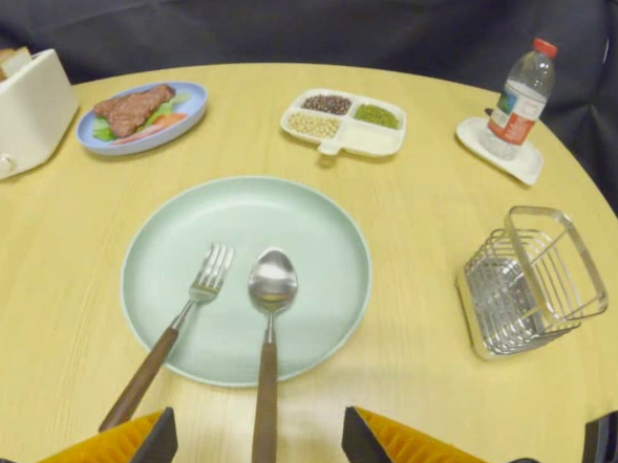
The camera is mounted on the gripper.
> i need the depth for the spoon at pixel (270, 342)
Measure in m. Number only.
0.227
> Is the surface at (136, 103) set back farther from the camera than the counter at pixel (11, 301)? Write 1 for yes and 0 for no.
1
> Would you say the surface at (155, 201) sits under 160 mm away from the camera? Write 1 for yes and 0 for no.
0
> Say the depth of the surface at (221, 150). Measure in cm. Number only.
40.6
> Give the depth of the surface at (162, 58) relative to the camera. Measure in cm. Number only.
64.8
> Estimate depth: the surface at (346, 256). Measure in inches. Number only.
11.3
